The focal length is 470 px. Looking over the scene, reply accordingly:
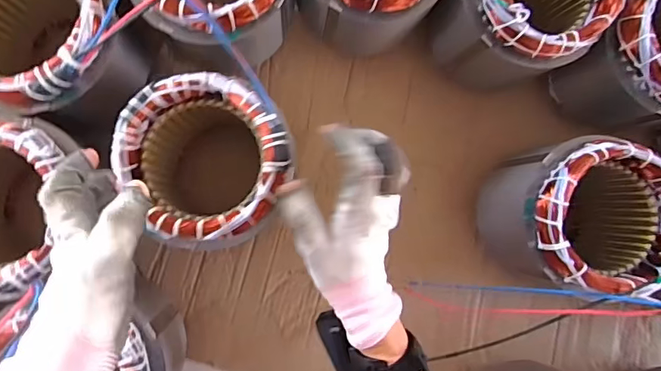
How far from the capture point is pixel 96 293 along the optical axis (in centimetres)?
24.1

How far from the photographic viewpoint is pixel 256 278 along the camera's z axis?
536 millimetres

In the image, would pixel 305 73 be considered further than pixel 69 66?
Yes

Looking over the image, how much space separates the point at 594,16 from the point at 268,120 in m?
0.323

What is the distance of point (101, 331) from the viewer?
24.2 centimetres

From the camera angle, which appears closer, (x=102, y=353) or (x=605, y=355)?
(x=102, y=353)

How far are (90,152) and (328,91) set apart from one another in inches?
12.17

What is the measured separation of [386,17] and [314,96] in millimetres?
145

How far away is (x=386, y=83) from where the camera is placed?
57.2 centimetres

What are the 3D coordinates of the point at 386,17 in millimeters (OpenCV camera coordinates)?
(54, -163, 447)

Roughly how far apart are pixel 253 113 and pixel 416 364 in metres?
0.235

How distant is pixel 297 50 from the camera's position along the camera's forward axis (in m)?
0.550

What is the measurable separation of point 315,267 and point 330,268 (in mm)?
12

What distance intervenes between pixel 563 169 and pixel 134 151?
37.8 cm

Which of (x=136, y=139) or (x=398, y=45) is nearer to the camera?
(x=136, y=139)

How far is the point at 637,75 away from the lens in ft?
1.488

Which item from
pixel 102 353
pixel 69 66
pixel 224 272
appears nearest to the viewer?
pixel 102 353

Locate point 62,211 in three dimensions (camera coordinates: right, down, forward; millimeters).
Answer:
(-161, 16, 277)

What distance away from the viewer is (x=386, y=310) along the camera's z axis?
0.364m

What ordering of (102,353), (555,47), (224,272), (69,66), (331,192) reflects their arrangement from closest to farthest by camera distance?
1. (102,353)
2. (331,192)
3. (69,66)
4. (555,47)
5. (224,272)

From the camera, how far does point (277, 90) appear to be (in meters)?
0.551

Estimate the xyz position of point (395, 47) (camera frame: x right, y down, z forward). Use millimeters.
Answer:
(79, -168, 558)

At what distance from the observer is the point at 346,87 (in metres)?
0.562
